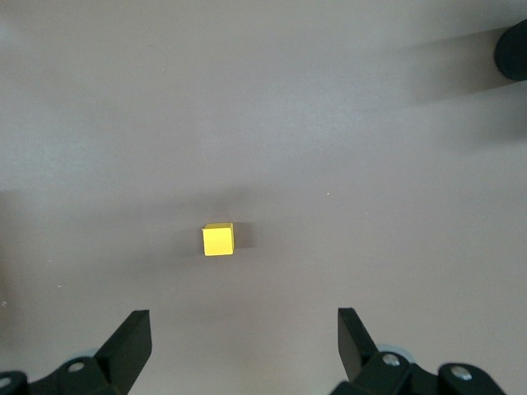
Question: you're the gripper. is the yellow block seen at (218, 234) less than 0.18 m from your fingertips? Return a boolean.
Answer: False

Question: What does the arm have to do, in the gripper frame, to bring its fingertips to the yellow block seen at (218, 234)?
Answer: Left 0.068 m, then down 0.050 m, then forward 0.396 m

